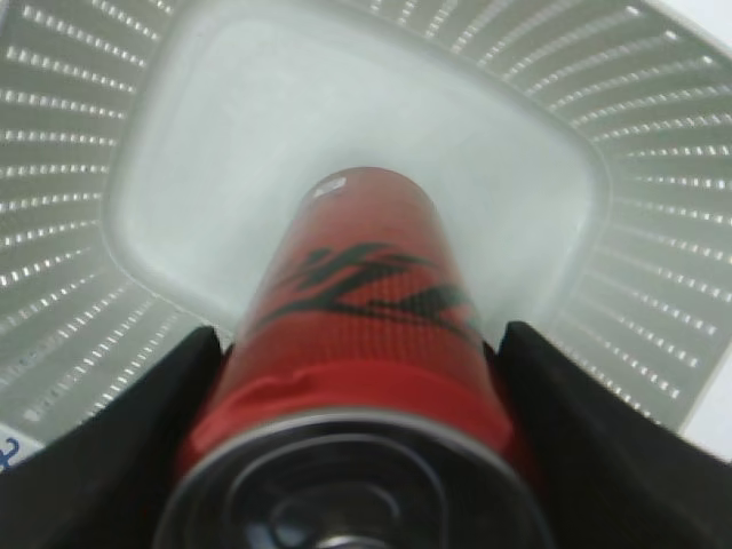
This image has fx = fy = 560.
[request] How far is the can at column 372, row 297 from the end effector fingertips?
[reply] Approximately 3.7 cm.
